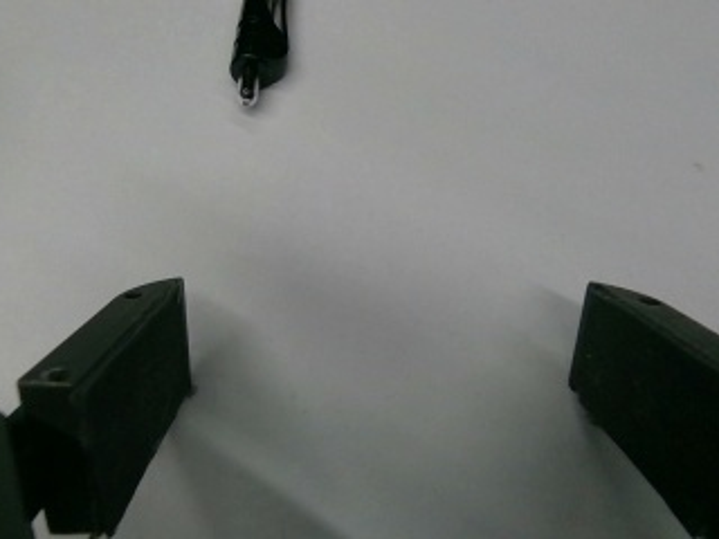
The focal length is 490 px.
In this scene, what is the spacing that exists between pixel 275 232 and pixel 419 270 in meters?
0.036

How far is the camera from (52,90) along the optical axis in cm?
13.9

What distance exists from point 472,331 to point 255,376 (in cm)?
4.9

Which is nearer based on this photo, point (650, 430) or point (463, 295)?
point (650, 430)

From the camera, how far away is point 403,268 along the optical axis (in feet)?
0.382

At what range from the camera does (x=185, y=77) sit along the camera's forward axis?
5.64 inches

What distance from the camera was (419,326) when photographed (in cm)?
11.0

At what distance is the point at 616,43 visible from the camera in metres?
0.158

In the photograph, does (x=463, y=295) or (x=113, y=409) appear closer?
(x=113, y=409)

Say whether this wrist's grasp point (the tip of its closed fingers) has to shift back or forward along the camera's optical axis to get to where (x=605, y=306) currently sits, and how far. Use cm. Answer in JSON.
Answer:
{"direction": "back", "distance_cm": 3.2}

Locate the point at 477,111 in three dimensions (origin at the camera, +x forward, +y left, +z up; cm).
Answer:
(14.2, -3.4, 4.5)

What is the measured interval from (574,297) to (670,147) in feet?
0.193

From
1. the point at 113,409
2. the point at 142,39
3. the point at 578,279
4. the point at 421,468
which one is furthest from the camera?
the point at 142,39

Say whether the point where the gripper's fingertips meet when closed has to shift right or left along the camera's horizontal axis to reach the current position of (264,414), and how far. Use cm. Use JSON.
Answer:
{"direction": "left", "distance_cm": 2.2}

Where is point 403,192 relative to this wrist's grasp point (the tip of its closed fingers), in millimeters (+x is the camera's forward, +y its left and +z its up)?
(14, -9, 26)

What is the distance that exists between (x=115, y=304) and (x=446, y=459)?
2.66 inches

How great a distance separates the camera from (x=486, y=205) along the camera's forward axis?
126mm

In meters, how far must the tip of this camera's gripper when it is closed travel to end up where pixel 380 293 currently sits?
0.003

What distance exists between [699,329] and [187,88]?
13.6 centimetres

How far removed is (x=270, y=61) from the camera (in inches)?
5.47

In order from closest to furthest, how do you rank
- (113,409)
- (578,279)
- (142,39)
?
1. (113,409)
2. (578,279)
3. (142,39)

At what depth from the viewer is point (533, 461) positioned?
98 millimetres

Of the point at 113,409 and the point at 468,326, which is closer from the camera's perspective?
the point at 113,409

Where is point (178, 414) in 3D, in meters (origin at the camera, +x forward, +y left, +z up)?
(0.098, 0.037, -0.030)

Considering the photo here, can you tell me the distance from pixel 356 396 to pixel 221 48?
115 mm

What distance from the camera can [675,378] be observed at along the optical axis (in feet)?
0.221

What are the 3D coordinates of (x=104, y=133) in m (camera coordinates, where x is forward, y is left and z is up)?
(0.132, 0.071, 0.038)
